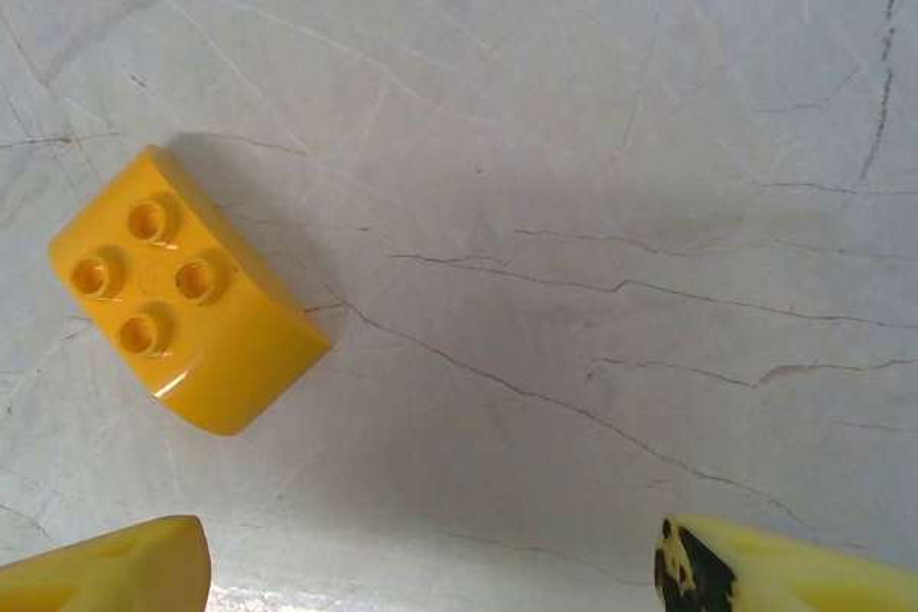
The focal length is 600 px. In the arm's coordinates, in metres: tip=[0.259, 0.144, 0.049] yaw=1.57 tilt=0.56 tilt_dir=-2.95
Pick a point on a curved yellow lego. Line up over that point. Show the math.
Curved yellow lego: pixel (185, 311)
Spot straight below the gripper: (451, 496)
Error right in the picture ~ -0.051 m
Error up in the picture ~ 0.040 m
Picture right, in the arm's axes = (cos(yaw), sin(yaw)) = (cos(1.57), sin(1.57)) = (0.001, 1.000)
Picture up, in the arm's axes = (-sin(yaw), cos(yaw)) = (-1.000, 0.001)
Move = error right * picture right + error up * picture up = -0.051 * (0.001, 1.000) + 0.040 * (-1.000, 0.001) = (-0.040, -0.051) m
New position = tip + move = (0.259, 0.144) + (-0.040, -0.051) = (0.219, 0.093) m
Distance to move = sqrt((-0.040)**2 + (-0.051)**2) = 0.065 m
Lined up to begin with (within 0.02 m)? 0.065 >= 0.02, so no
